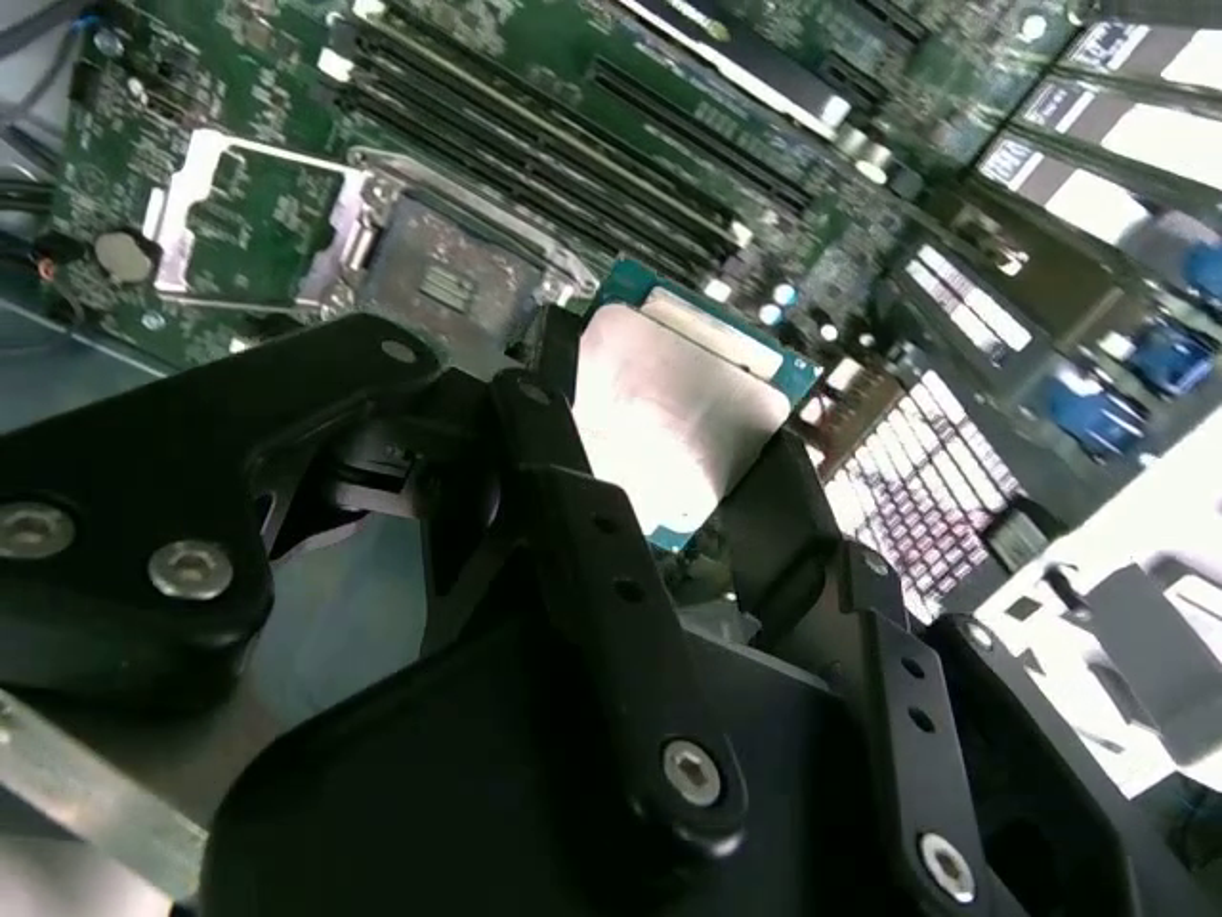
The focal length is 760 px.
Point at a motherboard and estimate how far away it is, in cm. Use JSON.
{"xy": [379, 109], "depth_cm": 25.9}
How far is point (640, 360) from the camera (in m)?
0.143
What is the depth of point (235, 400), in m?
0.086
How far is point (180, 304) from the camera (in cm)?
30.2
